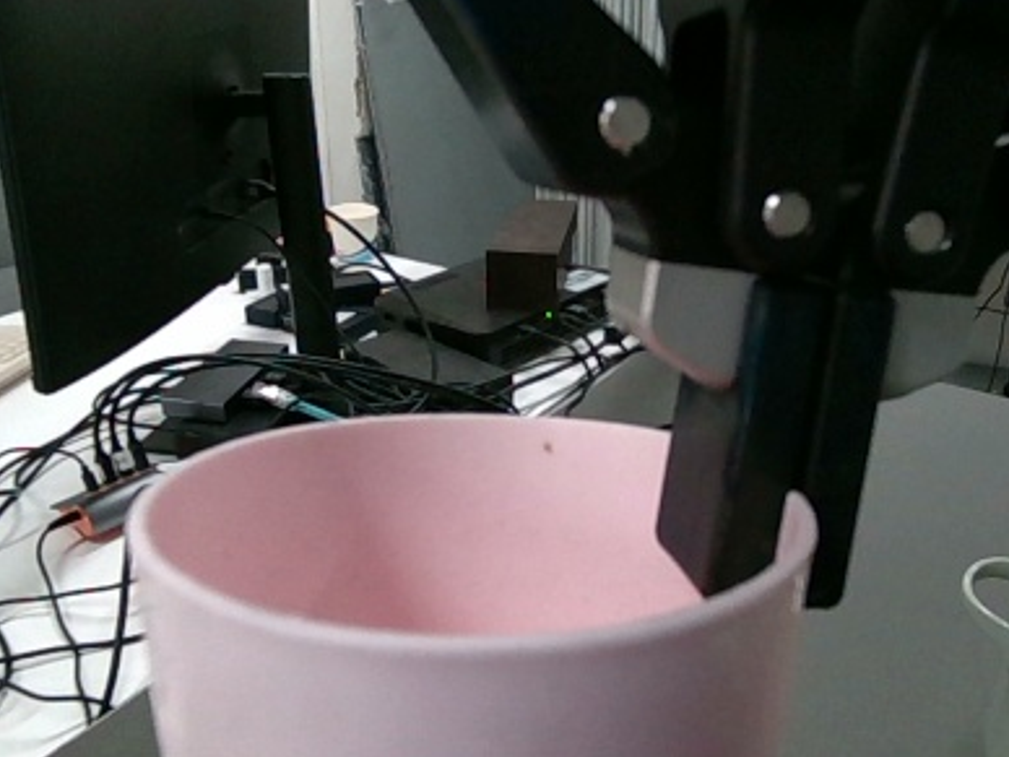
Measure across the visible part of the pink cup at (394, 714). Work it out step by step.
Physical size ~ 5.8 cm
Endpoints: (157, 714), (784, 714)
Size in pixels = 784 - 157 = 627 px
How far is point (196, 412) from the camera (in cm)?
90.5
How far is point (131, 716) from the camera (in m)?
0.624
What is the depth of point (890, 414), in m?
1.016
